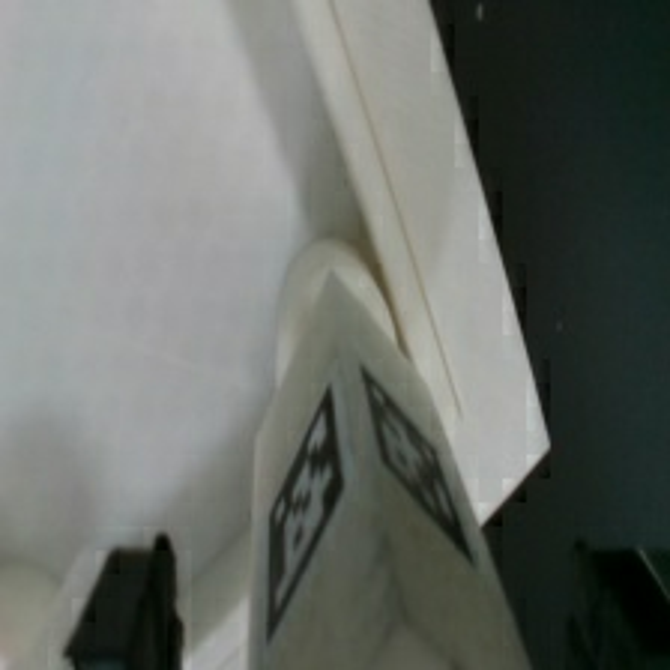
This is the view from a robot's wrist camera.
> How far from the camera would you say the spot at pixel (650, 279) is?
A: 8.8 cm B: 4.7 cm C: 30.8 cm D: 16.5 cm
D
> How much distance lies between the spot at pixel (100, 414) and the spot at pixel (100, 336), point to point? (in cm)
1.4 cm.
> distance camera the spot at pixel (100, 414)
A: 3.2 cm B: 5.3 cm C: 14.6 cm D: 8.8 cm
C
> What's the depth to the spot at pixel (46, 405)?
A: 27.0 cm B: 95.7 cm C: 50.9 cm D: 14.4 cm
D
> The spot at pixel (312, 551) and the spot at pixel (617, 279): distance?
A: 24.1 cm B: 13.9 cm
B
